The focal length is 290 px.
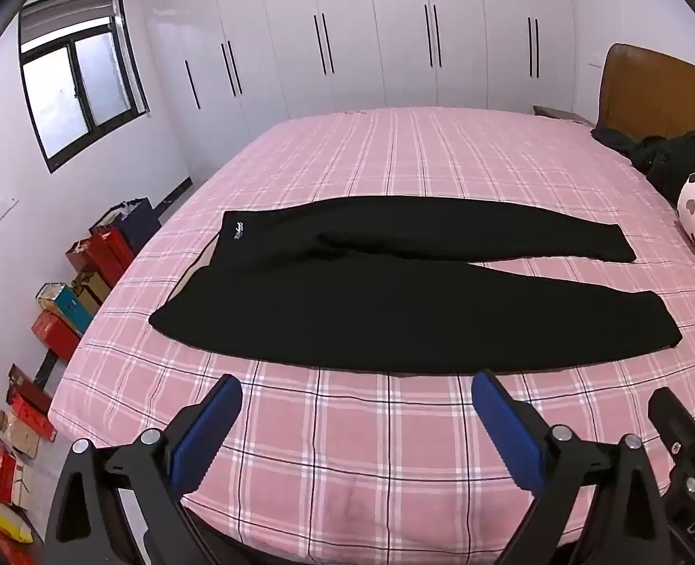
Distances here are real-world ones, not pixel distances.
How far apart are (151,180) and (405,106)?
2.158 metres

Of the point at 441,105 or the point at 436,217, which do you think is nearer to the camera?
the point at 436,217

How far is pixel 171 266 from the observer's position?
0.548 meters

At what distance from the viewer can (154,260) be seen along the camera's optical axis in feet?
1.911

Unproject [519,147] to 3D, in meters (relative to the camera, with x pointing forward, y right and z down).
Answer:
(0.783, 0.577, -0.462)

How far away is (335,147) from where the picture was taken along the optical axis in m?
0.898

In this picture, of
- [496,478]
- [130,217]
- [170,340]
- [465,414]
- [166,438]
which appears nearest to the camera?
[166,438]

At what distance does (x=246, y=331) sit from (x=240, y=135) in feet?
7.652

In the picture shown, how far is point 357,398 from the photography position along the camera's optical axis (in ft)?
1.014

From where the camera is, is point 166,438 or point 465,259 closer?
point 166,438

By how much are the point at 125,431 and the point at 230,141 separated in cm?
248.2

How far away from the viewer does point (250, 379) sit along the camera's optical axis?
1.125 ft

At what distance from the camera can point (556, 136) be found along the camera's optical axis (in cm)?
91.0

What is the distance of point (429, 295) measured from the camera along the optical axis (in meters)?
0.385

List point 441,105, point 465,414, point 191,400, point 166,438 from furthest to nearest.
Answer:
point 441,105
point 191,400
point 465,414
point 166,438

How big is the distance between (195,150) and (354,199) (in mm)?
2473

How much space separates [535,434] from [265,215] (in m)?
0.623

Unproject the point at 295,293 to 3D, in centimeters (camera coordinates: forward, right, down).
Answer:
(41.6, -7.6, 1.6)

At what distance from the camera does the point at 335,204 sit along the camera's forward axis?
571 millimetres

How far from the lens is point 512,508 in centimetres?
18.7

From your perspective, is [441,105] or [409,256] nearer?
[409,256]

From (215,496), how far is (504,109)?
250.4cm

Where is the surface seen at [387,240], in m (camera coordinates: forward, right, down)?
(0.458, 0.063, -0.067)
